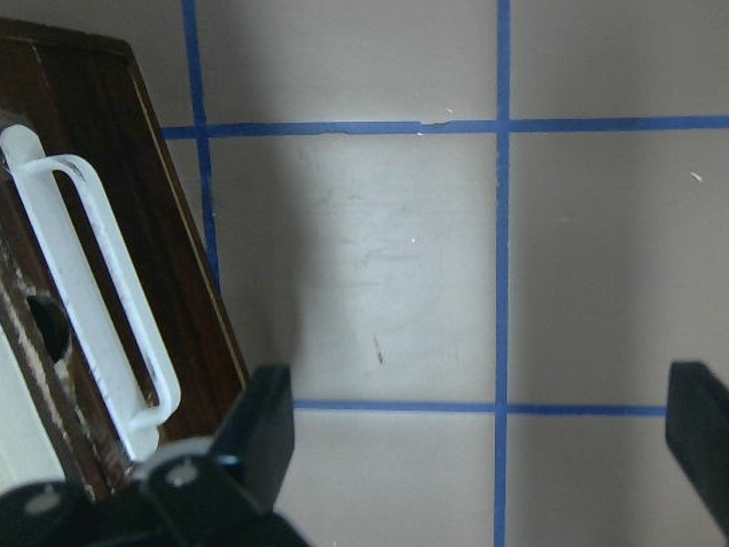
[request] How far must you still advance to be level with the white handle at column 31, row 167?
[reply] Depth-wise, along the approach, the white handle at column 31, row 167 lies in front of the fingers by 179 millimeters.
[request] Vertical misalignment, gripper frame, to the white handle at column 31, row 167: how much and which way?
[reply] The TCP, moving up or down in the tool frame to center on the white handle at column 31, row 167, needs to go 32 millimeters up.
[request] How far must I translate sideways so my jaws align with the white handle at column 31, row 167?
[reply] For the fingers to line up with the white handle at column 31, row 167, the hand should shift 230 millimeters left.
